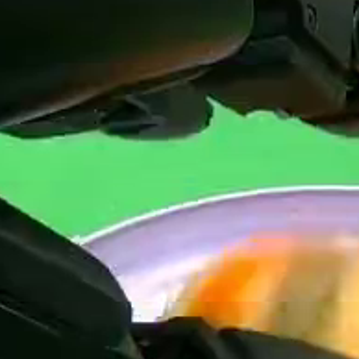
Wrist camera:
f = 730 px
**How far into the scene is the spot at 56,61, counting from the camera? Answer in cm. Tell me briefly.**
From where the picture was taken, the spot at 56,61 is about 7.2 cm away.

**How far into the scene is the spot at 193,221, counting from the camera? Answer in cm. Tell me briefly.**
From where the picture was taken, the spot at 193,221 is about 25.0 cm away.

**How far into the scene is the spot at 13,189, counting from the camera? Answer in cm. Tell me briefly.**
From where the picture was taken, the spot at 13,189 is about 34.9 cm away.

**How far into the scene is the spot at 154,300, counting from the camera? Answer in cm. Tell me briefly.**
From where the picture was taken, the spot at 154,300 is about 23.1 cm away.

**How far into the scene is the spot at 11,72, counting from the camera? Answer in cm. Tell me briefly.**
From where the picture was taken, the spot at 11,72 is about 7.0 cm away.

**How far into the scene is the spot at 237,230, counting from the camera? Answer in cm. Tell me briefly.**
From where the picture was taken, the spot at 237,230 is about 25.0 cm away.

